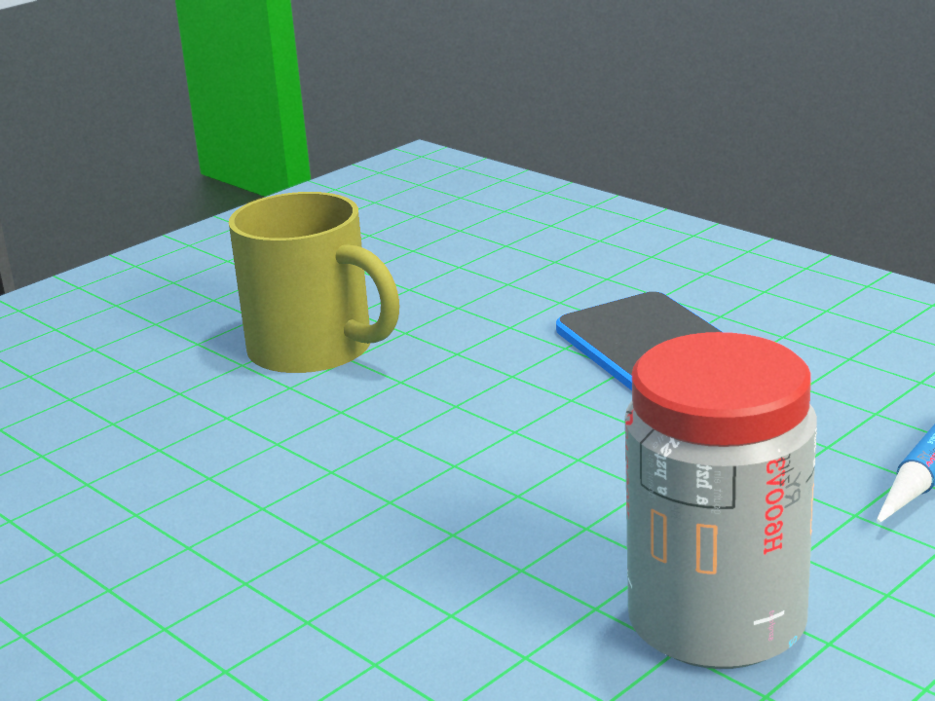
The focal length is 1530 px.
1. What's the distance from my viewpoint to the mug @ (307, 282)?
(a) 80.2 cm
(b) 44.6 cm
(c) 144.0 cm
a
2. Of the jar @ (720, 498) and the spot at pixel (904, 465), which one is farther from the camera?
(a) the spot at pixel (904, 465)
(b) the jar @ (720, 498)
a
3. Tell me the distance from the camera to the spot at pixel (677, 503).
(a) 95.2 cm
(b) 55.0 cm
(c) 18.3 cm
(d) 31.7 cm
b
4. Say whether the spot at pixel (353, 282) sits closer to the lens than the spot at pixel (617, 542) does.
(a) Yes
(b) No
b
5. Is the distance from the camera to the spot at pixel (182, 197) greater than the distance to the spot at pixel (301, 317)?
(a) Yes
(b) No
a
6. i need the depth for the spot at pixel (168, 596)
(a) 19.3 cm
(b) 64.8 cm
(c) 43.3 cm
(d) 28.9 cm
b
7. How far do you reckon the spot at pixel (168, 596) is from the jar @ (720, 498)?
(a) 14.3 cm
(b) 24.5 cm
b
